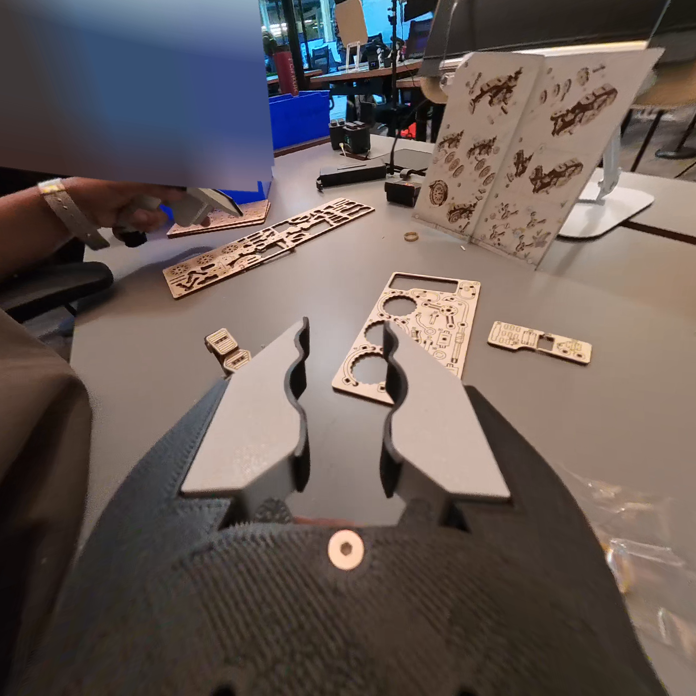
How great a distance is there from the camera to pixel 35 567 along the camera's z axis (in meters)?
0.152

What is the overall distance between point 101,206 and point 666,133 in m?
4.117

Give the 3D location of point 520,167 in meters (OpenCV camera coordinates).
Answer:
(0.175, -0.183, 0.295)

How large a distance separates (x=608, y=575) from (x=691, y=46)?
1.171ft

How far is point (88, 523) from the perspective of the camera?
0.177m

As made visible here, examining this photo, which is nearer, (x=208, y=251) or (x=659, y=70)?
(x=659, y=70)

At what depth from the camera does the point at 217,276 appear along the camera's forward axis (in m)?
0.370

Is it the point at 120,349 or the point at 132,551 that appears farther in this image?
the point at 120,349

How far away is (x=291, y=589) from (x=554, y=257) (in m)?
0.376

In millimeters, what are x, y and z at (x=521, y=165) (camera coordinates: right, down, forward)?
(174, -184, 294)

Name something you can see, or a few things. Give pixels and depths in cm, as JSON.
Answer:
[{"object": "grey table", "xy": [564, 414], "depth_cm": 18.8}, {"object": "half-built wooden model", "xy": [227, 350], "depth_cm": 20.1}]

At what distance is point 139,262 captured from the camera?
1.432 feet

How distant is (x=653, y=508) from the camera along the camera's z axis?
14.7 centimetres

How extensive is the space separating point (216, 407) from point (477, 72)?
15.70 inches

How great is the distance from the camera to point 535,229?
0.959 feet

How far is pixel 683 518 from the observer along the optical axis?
5.61 inches

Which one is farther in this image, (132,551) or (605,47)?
(605,47)

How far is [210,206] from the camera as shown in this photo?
40.0cm
